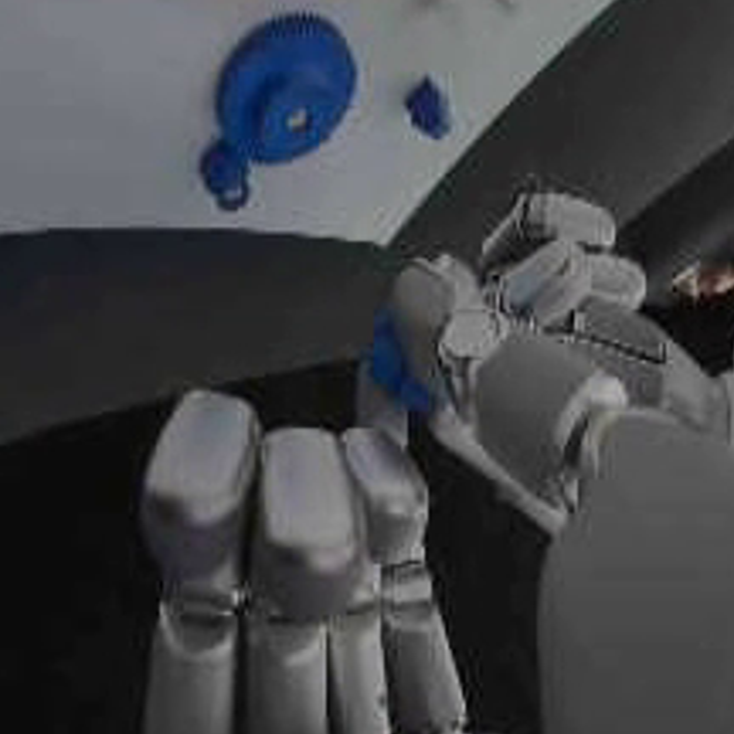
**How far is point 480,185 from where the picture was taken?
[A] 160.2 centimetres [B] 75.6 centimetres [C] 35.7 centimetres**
[C] 35.7 centimetres

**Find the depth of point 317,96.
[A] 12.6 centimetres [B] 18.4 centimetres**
[B] 18.4 centimetres

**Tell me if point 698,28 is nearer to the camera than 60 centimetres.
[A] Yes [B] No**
[A] Yes

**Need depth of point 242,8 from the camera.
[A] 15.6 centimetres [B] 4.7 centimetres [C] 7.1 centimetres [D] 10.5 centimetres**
[A] 15.6 centimetres

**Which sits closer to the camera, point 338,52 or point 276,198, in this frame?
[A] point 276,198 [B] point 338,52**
[B] point 338,52

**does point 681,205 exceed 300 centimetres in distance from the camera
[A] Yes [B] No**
[B] No

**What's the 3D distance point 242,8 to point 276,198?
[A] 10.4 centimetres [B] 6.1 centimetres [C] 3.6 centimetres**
[A] 10.4 centimetres

